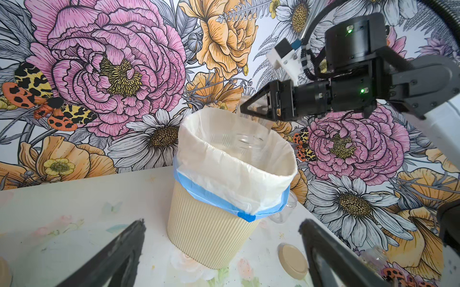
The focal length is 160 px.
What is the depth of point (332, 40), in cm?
25.4
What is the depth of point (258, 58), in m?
0.69
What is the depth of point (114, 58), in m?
0.39
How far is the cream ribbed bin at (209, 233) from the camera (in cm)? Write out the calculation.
Physical size ≈ 18.0 cm
Edge pixels: (169, 213), (240, 247)
Size in pixels = √((240 − 169)² + (247 − 213)²) = 79 px
Distance from the camera = focal length × physical size / size in pixels = 160 × 18.0 / 79 = 36.5 cm
